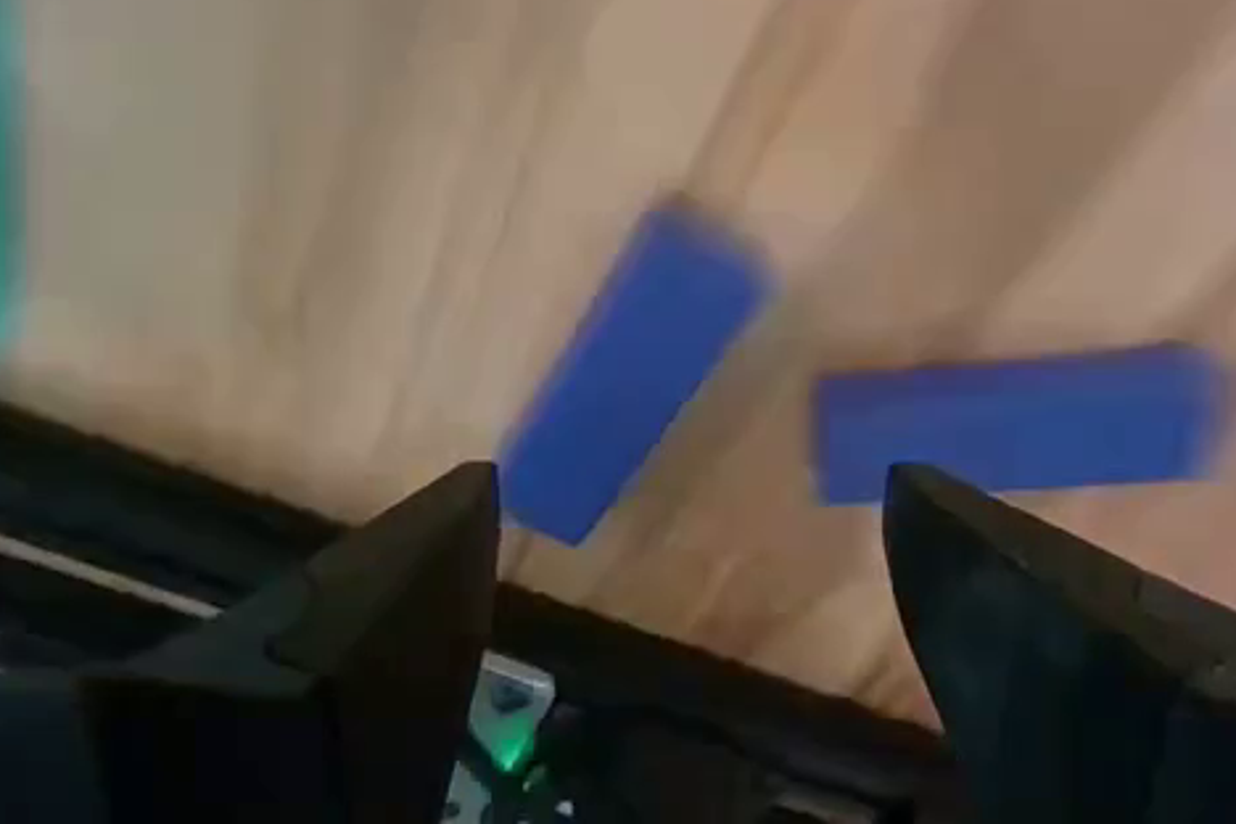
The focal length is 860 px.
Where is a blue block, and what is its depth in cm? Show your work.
Location: (680, 299)
Endpoints: (569, 343), (675, 413)
Span in the image = √((675 − 569)² + (413 − 343)²) = 127 px
Actual span ≈ 2.6 cm
Depth = focal length × actual span ÷ span in the image = 860 × 2.6 ÷ 127 = 17.6 cm
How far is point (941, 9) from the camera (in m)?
0.14
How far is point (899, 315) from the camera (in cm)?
17.1
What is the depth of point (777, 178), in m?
0.16
